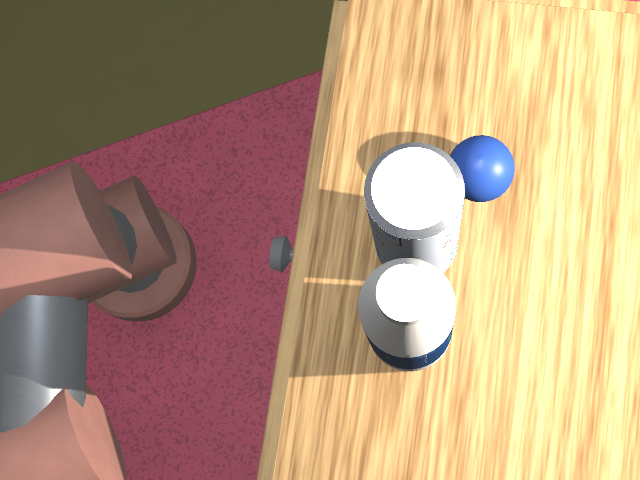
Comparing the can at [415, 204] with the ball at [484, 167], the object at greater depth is the ball.
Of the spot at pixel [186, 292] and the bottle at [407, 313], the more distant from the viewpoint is the spot at pixel [186, 292].
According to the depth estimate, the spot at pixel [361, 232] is 25.6 inches from the camera.
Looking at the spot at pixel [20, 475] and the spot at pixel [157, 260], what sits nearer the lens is the spot at pixel [20, 475].
